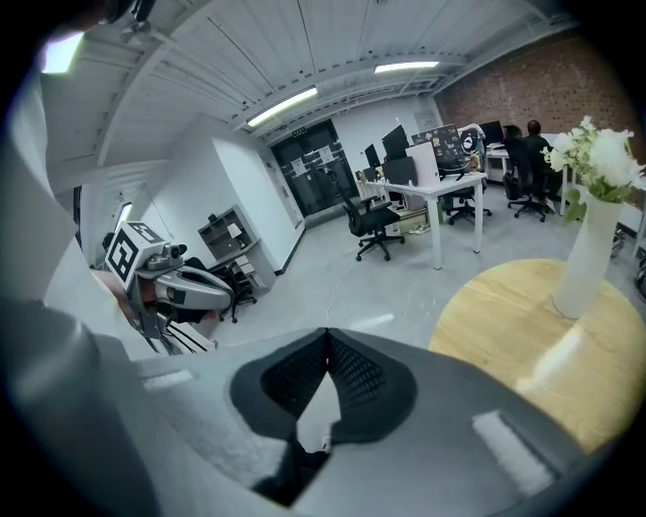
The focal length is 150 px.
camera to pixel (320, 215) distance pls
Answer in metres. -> 4.498 metres
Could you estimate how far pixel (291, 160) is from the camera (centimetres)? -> 400.6 centimetres
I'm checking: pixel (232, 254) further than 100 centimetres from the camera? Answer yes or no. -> Yes
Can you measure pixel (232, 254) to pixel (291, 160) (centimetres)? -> 342.6 centimetres
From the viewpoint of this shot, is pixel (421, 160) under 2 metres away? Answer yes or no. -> Yes
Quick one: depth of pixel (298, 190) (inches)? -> 173.9 inches
